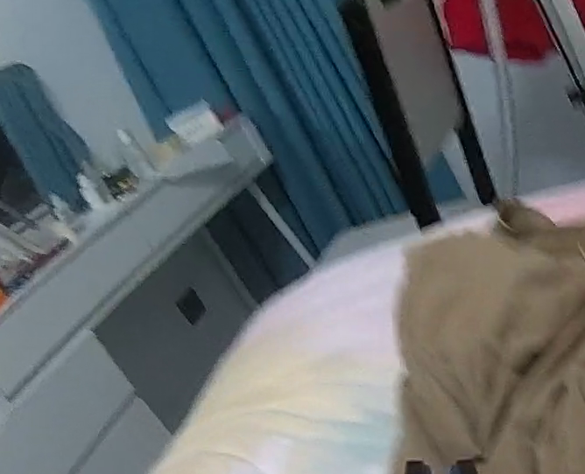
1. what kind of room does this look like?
it looks like a bedroom with a bed and a dressing table.
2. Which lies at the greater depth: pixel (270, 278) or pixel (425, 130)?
That would be pixel (270, 278).
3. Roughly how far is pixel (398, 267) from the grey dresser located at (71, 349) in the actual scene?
~0.884 metres
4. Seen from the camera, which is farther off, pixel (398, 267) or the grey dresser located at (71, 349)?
The grey dresser located at (71, 349) is deeper.
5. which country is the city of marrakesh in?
morocco
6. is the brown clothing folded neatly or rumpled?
it's rumpled and lying loosely.
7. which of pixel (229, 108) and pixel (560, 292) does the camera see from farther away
It would be pixel (229, 108).
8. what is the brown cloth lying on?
it's lying on the pastel-coloured bedding.
